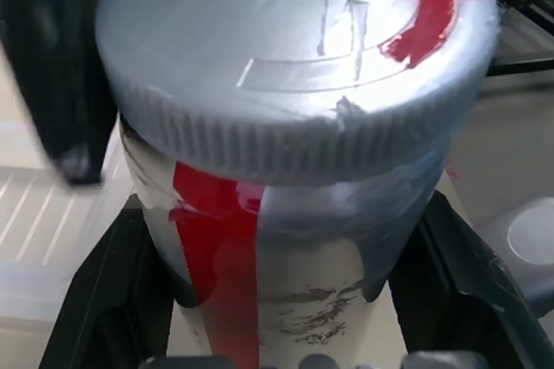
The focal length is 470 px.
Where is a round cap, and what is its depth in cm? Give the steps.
Location: (282, 46)
Edge pixels: (98, 47), (494, 47)
Span in the image = 494 - 98 = 396 px
True span ≈ 5.4 cm
Distance from the camera = focal length · true span / span in the image = 470 · 5.4 / 396 = 6.4 cm
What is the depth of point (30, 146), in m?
0.268
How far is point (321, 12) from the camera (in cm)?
6.4
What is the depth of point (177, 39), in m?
0.063
